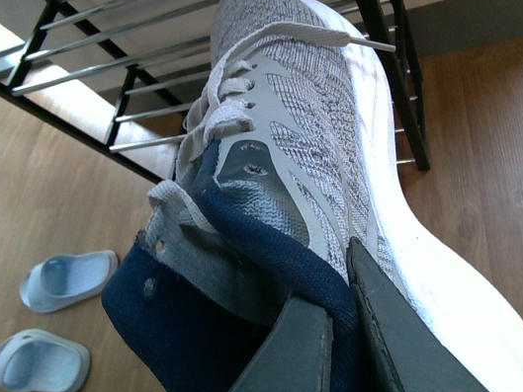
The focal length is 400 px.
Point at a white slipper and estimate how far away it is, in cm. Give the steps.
Pixel: (62, 280)
Opposite edges: (21, 296), (116, 258)
Span in the image = √((116 - 21)² + (296 - 258)²) = 102 px
Real span ≈ 21.6 cm
Depth = focal length · real span / span in the image = 400 · 21.6 / 102 = 84.7 cm
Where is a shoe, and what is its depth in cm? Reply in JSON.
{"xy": [286, 175], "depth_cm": 10.1}
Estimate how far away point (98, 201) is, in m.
0.949
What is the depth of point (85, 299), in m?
0.808
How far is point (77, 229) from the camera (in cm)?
92.9
